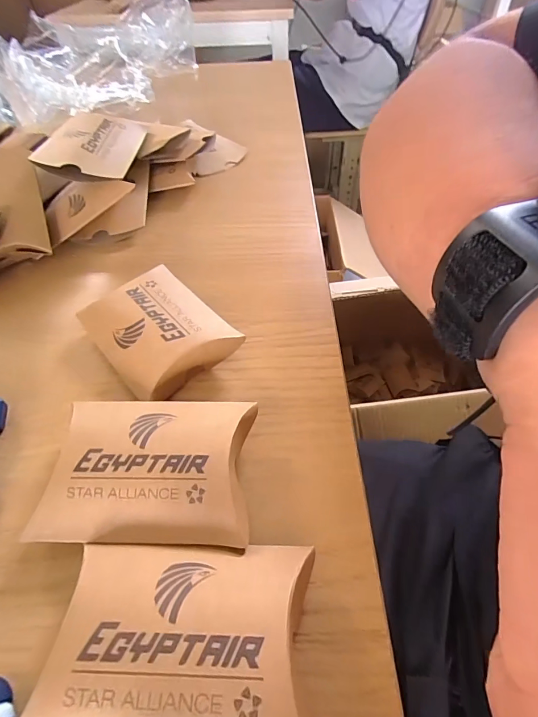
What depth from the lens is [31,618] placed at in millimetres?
120

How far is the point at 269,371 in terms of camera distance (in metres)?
0.181

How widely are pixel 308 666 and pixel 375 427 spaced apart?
48.6 cm

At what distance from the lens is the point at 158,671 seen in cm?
9.3

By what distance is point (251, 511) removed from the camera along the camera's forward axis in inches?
5.42

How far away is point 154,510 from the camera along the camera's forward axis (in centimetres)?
12.7

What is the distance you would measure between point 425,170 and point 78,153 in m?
0.220

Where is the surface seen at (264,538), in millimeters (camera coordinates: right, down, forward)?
(-2, 64, 131)

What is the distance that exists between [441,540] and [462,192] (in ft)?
1.066

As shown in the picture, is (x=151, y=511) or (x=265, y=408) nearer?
(x=151, y=511)

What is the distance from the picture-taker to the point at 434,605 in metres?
0.304

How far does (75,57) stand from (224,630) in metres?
0.653

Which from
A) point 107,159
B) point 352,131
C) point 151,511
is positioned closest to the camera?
point 151,511

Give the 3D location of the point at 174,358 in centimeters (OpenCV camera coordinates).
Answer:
(-4.2, 0.0, 16.6)

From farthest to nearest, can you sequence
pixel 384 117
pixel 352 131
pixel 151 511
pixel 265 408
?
1. pixel 352 131
2. pixel 384 117
3. pixel 265 408
4. pixel 151 511

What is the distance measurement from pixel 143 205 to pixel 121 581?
0.793 feet

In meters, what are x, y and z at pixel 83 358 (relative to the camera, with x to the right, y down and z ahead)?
(-0.097, 0.000, 0.192)

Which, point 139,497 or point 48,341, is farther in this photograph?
point 48,341

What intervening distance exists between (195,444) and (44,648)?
75 mm

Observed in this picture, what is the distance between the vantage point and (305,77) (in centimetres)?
124.4

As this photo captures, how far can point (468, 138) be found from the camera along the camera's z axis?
13.6 cm

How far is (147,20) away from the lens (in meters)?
0.499

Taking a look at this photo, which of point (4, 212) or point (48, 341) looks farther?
point (4, 212)
